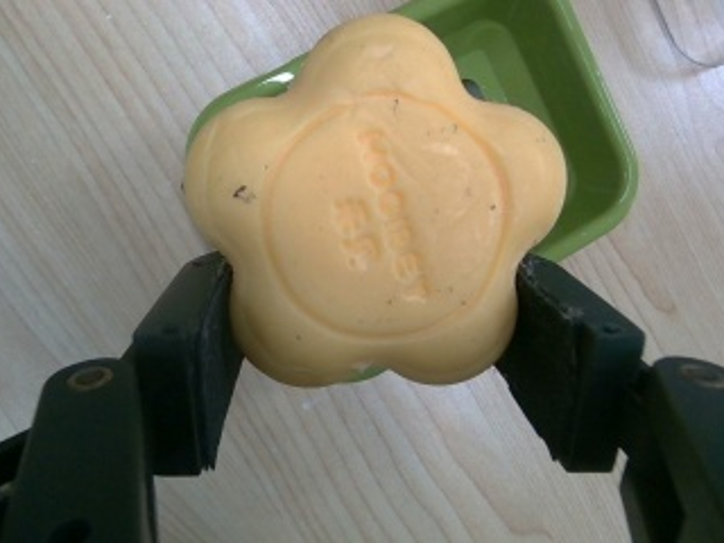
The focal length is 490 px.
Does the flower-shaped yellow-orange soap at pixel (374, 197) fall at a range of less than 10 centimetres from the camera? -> yes
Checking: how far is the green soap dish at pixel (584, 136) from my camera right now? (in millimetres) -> around 162 millimetres
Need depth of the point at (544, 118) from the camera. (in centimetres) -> around 16.9 centimetres
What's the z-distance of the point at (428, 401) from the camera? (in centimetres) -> around 19.1 centimetres
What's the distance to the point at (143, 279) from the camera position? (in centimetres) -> around 16.4 centimetres
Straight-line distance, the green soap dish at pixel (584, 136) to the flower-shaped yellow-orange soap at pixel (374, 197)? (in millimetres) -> around 126 millimetres
